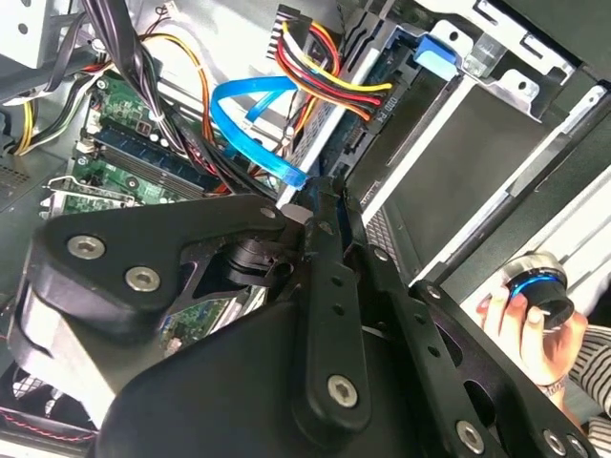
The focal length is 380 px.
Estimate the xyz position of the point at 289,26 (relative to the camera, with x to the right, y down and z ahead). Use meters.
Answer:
(-0.006, -0.086, 0.160)

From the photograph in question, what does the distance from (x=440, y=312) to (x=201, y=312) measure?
1.158 feet

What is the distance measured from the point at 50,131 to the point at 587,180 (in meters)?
0.357

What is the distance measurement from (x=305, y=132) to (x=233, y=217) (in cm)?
13.9

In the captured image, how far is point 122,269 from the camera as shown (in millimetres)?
69

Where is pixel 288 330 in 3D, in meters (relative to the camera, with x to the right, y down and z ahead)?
(-0.003, 0.021, 0.078)

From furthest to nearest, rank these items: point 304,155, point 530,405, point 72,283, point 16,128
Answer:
1. point 16,128
2. point 304,155
3. point 530,405
4. point 72,283

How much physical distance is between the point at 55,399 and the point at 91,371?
0.325 m

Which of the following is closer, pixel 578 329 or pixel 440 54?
pixel 440 54

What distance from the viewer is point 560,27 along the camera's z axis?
0.127 meters

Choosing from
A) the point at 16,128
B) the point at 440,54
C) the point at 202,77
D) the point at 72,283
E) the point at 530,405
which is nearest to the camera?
the point at 72,283

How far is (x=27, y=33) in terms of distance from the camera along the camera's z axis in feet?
0.459

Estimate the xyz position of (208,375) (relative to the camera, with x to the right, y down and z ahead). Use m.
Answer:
(-0.016, 0.024, 0.062)

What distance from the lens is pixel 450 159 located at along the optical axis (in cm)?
25.7

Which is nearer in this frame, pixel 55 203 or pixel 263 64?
pixel 263 64

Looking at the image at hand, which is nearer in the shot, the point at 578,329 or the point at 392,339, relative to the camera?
the point at 392,339

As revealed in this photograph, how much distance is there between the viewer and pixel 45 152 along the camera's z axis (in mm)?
327

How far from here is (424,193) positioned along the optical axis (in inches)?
10.71

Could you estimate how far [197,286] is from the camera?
0.329 ft

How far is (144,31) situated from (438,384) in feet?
0.992

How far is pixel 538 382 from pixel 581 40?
1.299 feet

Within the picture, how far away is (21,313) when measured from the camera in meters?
0.070

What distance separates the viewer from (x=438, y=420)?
66mm
